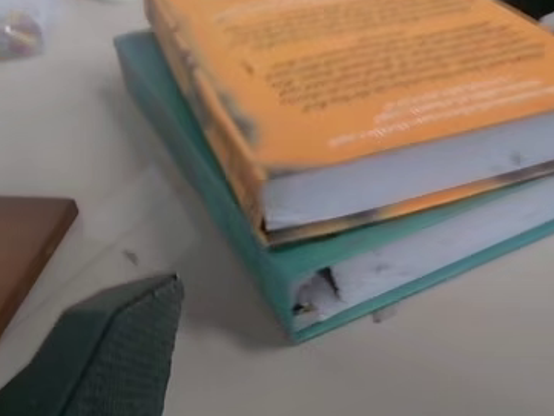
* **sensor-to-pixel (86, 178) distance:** 12.3 inches
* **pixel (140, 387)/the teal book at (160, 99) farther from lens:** the teal book at (160, 99)
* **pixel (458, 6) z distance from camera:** 12.1 inches
